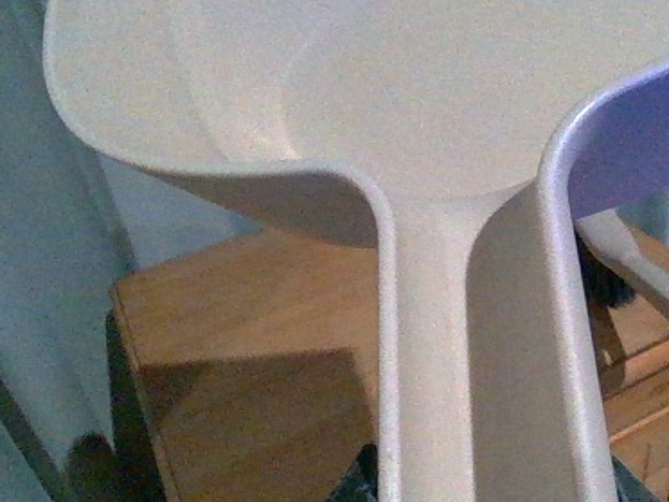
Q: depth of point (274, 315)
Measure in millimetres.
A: 676 millimetres
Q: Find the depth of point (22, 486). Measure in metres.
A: 0.804 metres
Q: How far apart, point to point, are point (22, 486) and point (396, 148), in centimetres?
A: 75.5 centimetres
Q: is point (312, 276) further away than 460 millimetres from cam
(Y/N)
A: Y
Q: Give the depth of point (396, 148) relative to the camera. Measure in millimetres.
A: 204 millimetres
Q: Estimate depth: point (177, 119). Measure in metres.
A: 0.218 metres
